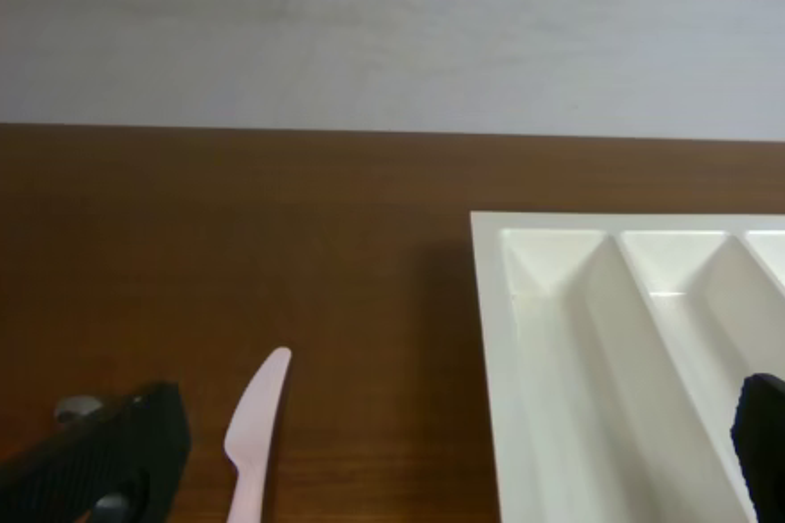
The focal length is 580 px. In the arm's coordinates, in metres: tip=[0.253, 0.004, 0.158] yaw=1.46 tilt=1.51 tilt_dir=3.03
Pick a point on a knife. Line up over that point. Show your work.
Knife: at (256, 413)
Going straight down, the gripper lands: below the picture
Gap right in the picture ≈ -0.098 m
Gap up in the picture ≈ 0.133 m
Picture right, in the arm's axes = (cos(yaw), sin(yaw)) = (cos(1.46), sin(1.46)) = (0.111, 0.994)
Picture up, in the arm's axes = (-sin(yaw), cos(yaw)) = (-0.994, 0.111)
Move = gap right × picture right + gap up × picture up = -0.098 × (0.111, 0.994) + 0.133 × (-0.994, 0.111) = (-0.143, -0.083) m
Target = tip + move = (0.253, 0.004) + (-0.143, -0.083) = (0.110, -0.079) m
Distance to move = √((-0.143)² + (-0.083)²) = 0.165 m
Already lined up (within 0.02 m)? 0.165 ≥ 0.02, so no
